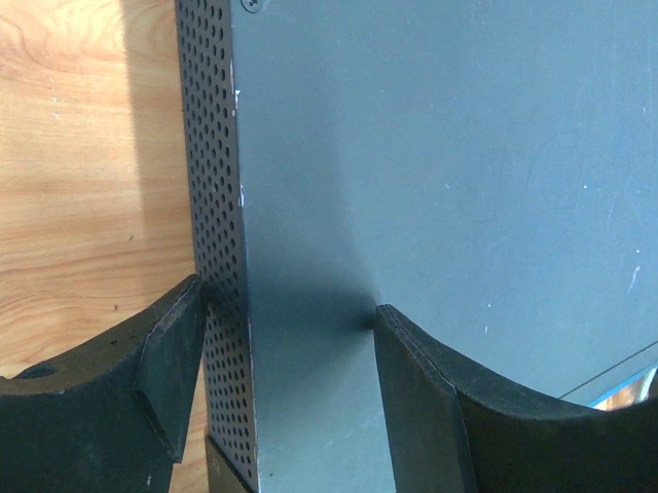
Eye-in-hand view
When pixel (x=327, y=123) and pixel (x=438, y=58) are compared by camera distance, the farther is pixel (x=438, y=58).
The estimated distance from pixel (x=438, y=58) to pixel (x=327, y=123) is 2.0 inches.
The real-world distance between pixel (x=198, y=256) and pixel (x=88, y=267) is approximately 1.4 inches.
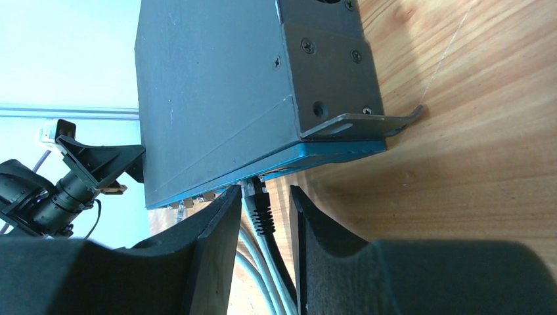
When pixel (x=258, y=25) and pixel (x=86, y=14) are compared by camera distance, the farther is pixel (x=86, y=14).
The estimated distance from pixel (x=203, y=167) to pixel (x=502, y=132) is 5.9 inches.
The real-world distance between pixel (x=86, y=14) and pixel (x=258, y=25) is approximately 21.4 inches.
